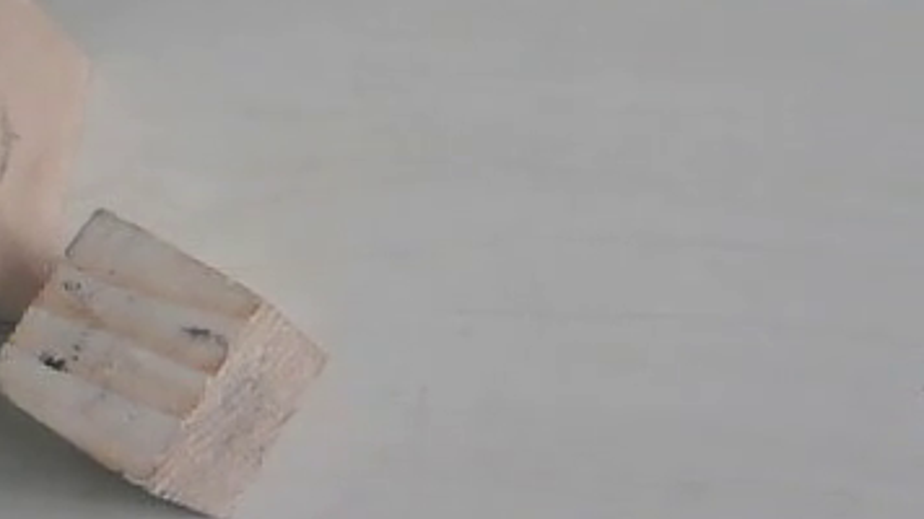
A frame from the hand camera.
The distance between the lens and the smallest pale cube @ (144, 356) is 29cm.
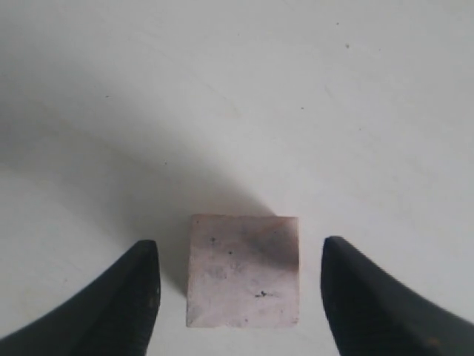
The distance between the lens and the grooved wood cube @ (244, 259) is 13cm.
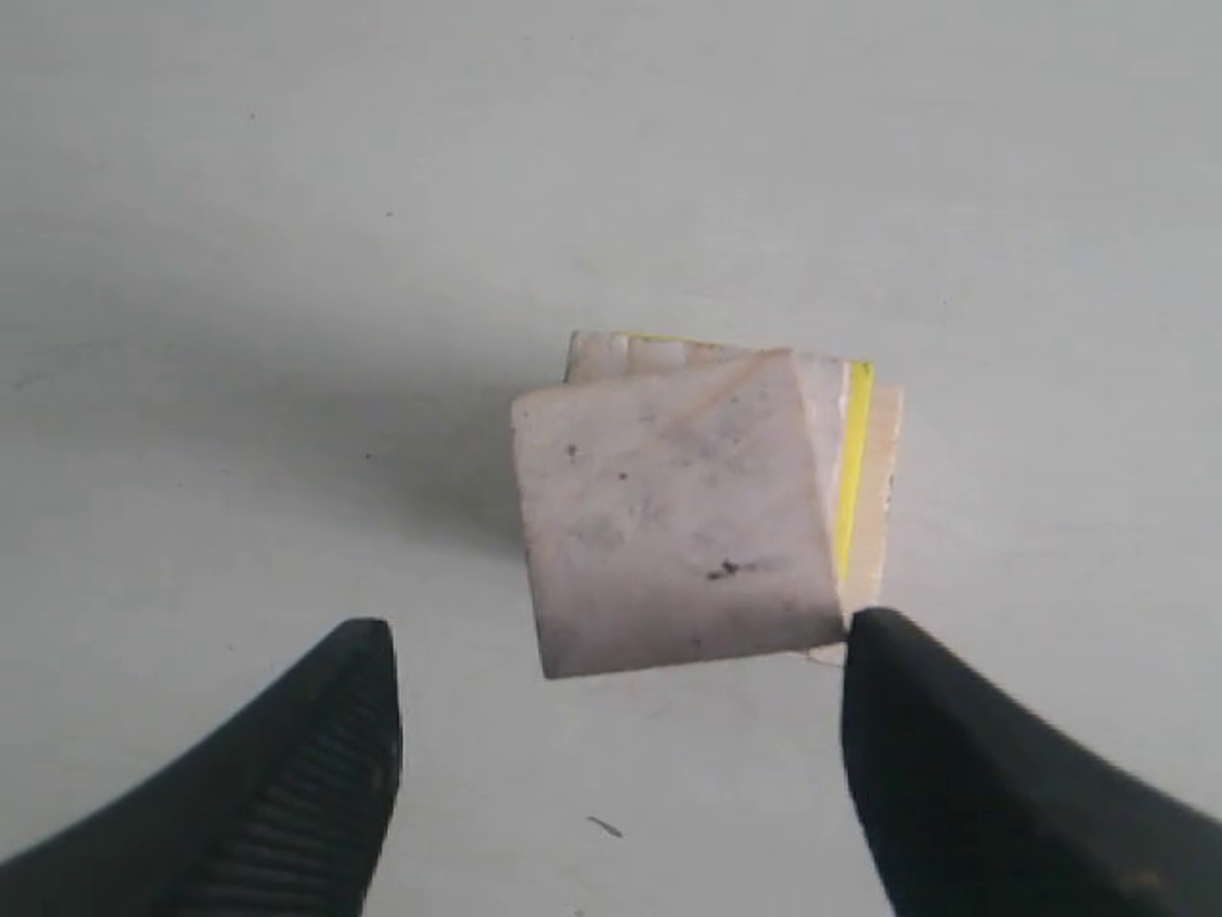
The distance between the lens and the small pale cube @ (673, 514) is 12cm.
